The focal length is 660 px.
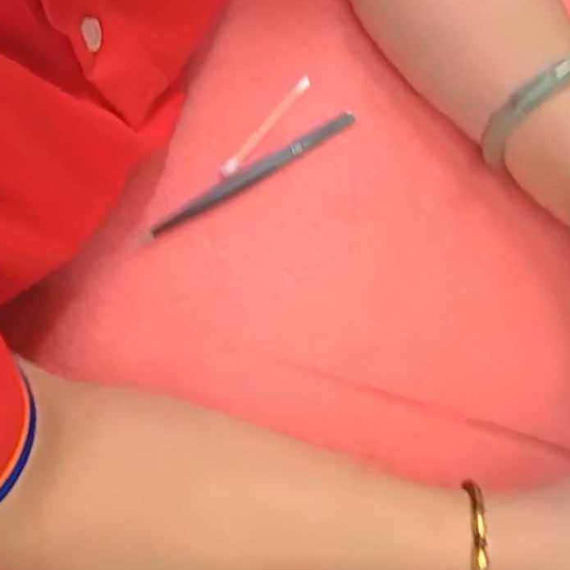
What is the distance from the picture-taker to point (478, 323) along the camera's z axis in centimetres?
35.6

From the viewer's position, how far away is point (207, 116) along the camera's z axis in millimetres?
356

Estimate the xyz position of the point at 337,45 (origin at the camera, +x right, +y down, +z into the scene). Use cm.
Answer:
(3.0, -13.7, 37.0)

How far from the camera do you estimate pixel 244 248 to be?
35.1 centimetres

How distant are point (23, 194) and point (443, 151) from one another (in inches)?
9.12

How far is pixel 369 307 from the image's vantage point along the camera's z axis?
1.158 feet

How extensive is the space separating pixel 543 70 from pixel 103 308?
245 mm

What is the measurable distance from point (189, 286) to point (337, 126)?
11.8 centimetres

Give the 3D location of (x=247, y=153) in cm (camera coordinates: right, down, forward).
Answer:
(-2.1, -7.2, 35.6)

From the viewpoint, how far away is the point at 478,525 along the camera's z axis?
26.7cm

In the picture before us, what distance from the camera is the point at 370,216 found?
0.359 meters

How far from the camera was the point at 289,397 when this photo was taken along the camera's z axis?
0.341 metres

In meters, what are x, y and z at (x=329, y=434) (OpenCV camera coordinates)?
(0.022, 0.074, 0.341)

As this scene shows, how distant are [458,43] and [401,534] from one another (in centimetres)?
22.6

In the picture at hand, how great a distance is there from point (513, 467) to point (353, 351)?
9.3 cm

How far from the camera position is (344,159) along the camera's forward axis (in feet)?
1.188

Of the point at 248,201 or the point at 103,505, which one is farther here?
the point at 248,201

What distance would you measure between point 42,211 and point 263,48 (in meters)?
0.177

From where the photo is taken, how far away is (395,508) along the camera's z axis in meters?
0.276

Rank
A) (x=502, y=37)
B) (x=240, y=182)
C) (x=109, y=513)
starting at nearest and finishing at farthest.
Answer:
(x=109, y=513) < (x=502, y=37) < (x=240, y=182)

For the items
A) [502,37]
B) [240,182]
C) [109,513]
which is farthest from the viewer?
[240,182]

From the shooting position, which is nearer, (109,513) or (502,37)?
(109,513)
